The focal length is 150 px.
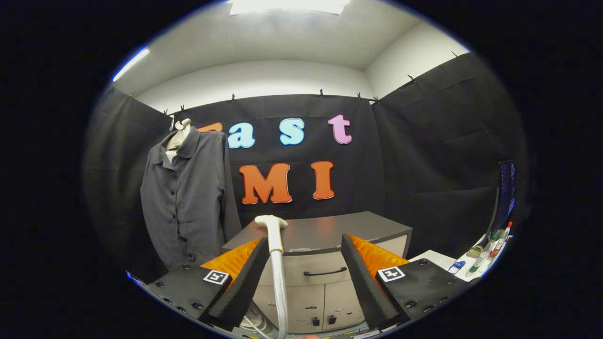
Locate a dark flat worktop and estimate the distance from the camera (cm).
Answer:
[325, 230], 48.8 cm

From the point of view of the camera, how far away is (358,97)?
4.216ft

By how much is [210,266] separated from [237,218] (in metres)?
0.469

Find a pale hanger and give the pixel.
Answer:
[181, 126]

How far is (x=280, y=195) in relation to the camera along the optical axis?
110.8 centimetres

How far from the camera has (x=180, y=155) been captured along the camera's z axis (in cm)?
41.9

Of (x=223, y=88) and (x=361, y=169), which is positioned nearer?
(x=361, y=169)

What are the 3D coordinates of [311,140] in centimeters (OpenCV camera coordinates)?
(4.3, -31.4, 117.4)

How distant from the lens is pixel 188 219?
40.2 centimetres

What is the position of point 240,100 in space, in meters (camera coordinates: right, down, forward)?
(-0.586, -0.786, 1.152)

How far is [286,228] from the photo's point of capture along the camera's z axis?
1.766ft

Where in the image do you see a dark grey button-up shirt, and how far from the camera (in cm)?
(188, 197), 41.7 cm

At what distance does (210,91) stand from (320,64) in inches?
64.69

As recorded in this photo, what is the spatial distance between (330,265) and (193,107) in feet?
6.095

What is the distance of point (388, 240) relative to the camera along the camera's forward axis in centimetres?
35.8

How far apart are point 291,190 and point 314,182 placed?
18.3 cm

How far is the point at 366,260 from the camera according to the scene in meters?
0.092

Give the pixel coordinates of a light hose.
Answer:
[281,292]

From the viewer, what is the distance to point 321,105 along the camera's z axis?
1226 millimetres

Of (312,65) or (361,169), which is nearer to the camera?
(361,169)

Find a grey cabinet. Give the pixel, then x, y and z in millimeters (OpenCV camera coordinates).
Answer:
[325, 278], at (59, 353, 363)

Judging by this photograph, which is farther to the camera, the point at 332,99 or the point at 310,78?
the point at 310,78
